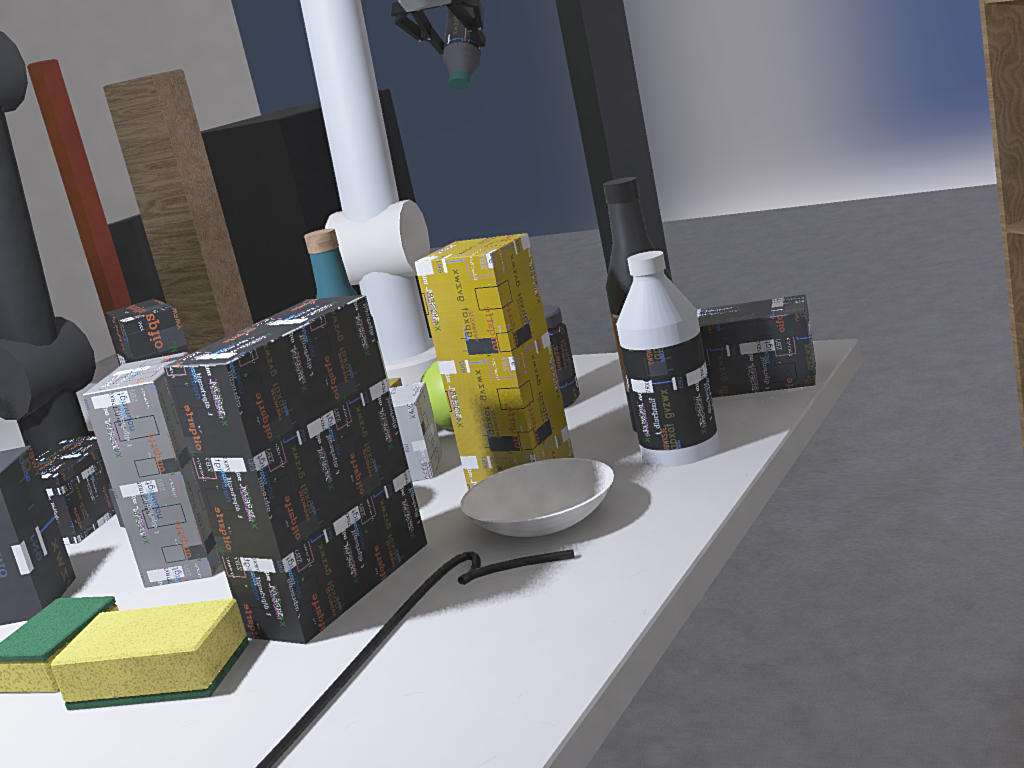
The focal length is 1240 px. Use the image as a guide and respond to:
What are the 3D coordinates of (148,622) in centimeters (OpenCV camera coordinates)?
(-25.7, 16.9, 88.0)

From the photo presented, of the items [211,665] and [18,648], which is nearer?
[211,665]

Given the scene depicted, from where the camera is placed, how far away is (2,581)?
102.0 cm

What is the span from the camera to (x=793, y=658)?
6.534 feet

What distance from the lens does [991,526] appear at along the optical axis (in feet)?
7.48

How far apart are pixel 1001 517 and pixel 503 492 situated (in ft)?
5.14

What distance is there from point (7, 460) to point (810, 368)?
72.0 cm

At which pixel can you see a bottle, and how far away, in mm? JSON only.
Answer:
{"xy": [460, 51], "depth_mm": 1791}

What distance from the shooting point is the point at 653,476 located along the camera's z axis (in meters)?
1.05

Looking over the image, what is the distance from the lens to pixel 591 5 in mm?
3809

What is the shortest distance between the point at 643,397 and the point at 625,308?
0.08m

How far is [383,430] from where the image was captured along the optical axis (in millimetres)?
963

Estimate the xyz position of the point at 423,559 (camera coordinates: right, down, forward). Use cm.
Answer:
(-7.0, 13.9, 98.1)

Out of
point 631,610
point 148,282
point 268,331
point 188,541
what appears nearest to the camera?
point 631,610

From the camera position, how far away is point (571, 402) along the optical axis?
127.3 centimetres

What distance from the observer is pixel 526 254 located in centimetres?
106.5

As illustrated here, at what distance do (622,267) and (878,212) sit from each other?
166.72 inches

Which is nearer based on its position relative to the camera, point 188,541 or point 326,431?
point 326,431
